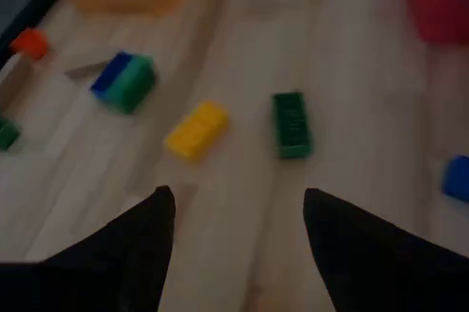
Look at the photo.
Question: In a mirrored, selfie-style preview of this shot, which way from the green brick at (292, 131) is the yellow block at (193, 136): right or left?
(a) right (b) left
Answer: a

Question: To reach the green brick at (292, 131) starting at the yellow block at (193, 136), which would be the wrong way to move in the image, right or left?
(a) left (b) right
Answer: a

